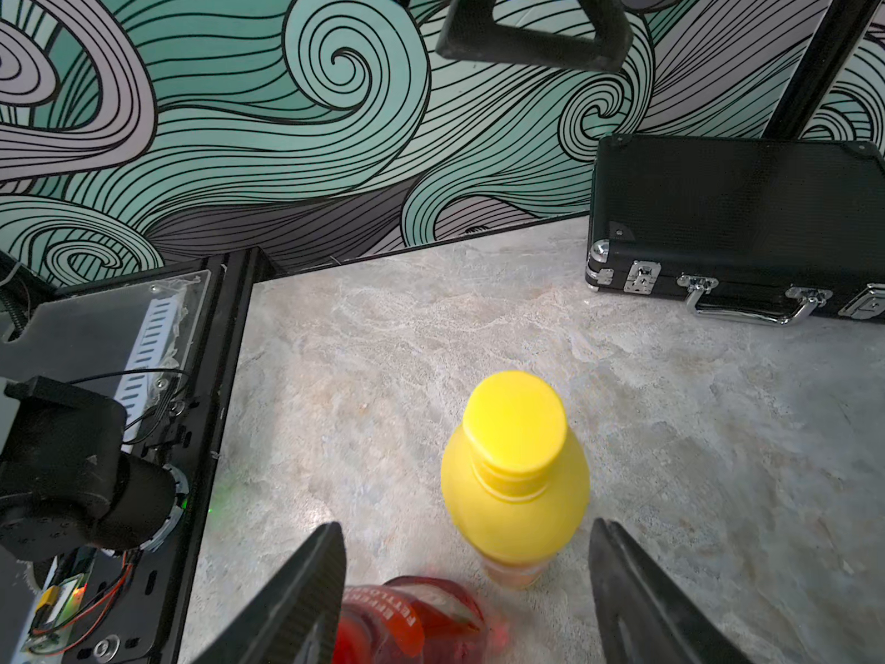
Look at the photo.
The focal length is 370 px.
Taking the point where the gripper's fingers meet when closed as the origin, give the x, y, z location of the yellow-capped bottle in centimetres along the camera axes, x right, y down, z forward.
(1.3, -2.0, -0.2)
